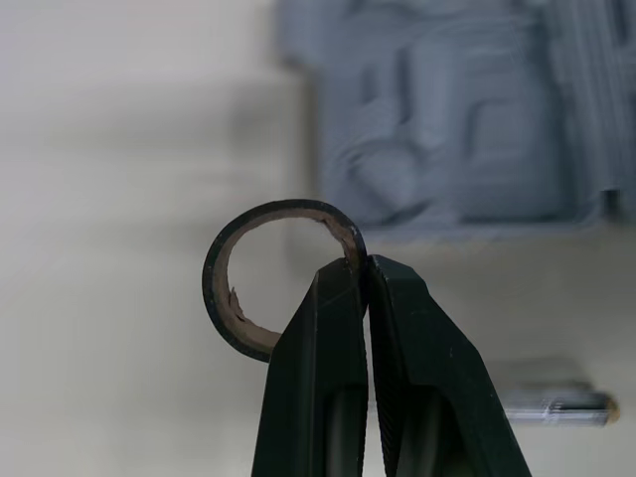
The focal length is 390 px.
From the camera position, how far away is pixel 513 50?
0.636ft

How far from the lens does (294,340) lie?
6.7cm

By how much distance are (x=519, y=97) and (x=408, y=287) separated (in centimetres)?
15.9

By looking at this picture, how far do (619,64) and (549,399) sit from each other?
0.163 m

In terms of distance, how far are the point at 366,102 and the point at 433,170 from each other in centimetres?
4.5

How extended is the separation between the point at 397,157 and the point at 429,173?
16 millimetres

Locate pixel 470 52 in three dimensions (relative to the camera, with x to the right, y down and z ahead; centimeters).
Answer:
(7.5, -9.1, 19.4)

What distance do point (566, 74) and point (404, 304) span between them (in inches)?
7.04

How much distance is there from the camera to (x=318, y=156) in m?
0.189

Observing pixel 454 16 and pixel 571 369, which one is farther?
pixel 454 16

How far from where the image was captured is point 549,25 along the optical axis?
0.629 ft

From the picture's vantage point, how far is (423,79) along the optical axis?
7.46 inches

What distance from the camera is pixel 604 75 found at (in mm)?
187

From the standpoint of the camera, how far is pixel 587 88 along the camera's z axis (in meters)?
0.182

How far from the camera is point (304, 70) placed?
199mm

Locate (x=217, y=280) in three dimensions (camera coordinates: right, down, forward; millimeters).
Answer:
(-22, 10, 86)

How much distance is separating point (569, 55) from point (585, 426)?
0.170 meters

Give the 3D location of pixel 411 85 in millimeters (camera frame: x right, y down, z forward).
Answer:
(45, -72, 189)

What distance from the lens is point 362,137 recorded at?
18.3 centimetres
